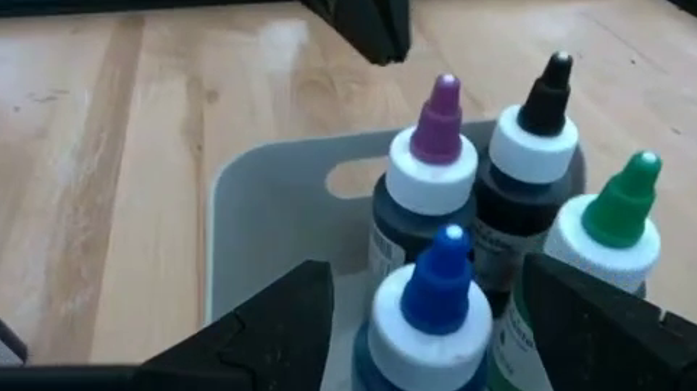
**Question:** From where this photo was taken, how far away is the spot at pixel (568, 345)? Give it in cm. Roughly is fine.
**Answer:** 8cm

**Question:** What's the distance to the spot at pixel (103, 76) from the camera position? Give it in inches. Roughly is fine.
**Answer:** 14in

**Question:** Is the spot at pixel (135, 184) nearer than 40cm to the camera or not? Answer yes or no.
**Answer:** yes

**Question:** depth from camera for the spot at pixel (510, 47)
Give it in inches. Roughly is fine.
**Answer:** 16in

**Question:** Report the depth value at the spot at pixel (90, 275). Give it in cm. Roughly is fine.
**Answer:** 23cm

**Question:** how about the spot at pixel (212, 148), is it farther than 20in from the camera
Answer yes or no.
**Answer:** no

